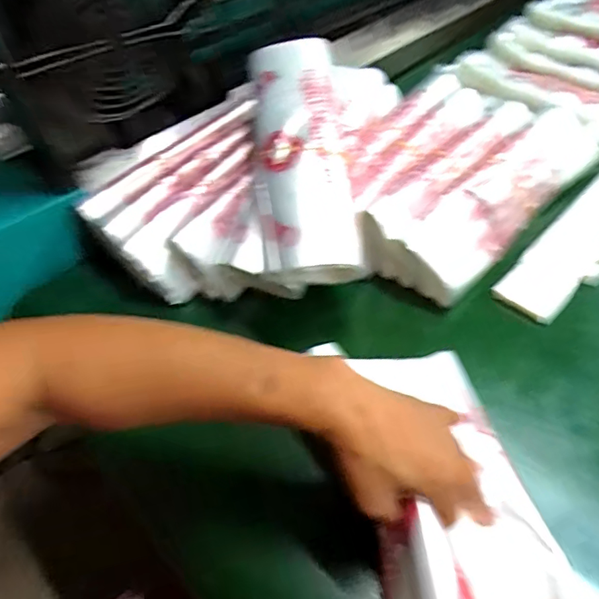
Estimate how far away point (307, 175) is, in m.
0.478
